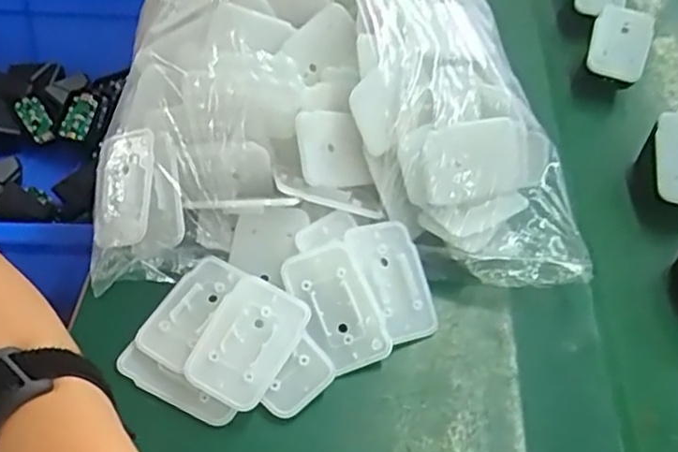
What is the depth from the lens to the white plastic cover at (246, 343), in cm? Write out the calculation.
Opposite edges: (279, 289), (215, 399)
Actual size across the view: about 6.6 cm
Size in the image = sqrt((279 - 215)^2 + (399 - 289)^2) = 127 px
Focal length: about 660 px
Distance = focal length * actual size / size in the image = 660 * 6.6 / 127 = 34.3 cm
